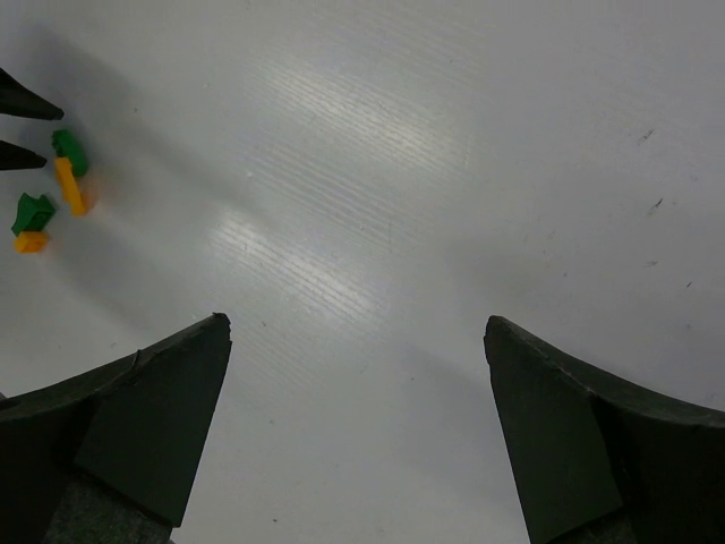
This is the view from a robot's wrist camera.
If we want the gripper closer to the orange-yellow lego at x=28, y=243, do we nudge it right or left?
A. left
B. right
A. left
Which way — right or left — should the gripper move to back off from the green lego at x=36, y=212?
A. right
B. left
A. right
